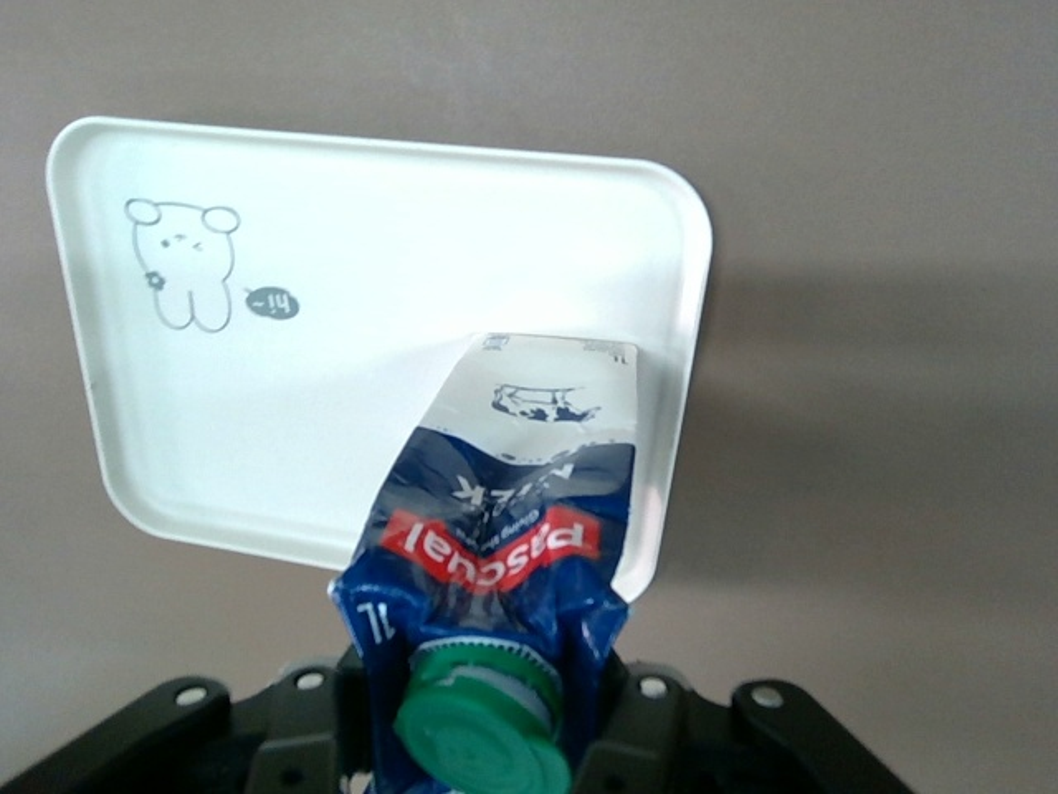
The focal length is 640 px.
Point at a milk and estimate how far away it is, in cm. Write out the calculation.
Pixel: (496, 538)
Endpoints: (352, 558), (615, 573)
Size in the image = sqrt((615 - 352)^2 + (573 - 558)^2) = 263 px
Real size ≈ 5.1 cm
Depth = focal length * real size / size in the image = 640 * 5.1 / 263 = 12.4 cm
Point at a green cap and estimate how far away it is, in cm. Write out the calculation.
Pixel: (481, 730)
Endpoints: (397, 717), (559, 717)
Size in the image = 559 - 397 = 162 px
Real size ≈ 2.8 cm
Depth = focal length * real size / size in the image = 640 * 2.8 / 162 = 11.1 cm
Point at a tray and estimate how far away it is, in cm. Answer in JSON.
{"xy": [331, 348], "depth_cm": 31.5}
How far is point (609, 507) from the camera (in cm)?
14.2
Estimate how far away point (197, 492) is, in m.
0.362
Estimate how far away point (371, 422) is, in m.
0.324
